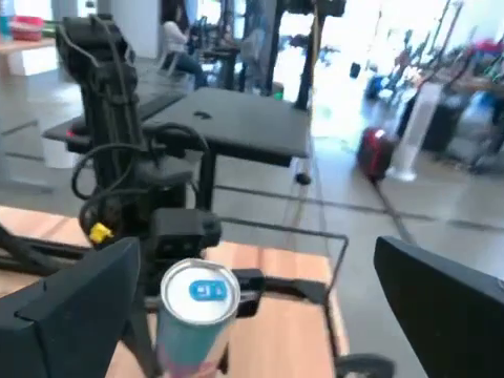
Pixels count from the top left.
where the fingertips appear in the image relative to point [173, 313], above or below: Above.
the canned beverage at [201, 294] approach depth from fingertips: 9cm.
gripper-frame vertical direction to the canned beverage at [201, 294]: Down.
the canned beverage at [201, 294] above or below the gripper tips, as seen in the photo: Below.
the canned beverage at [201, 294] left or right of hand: Left.
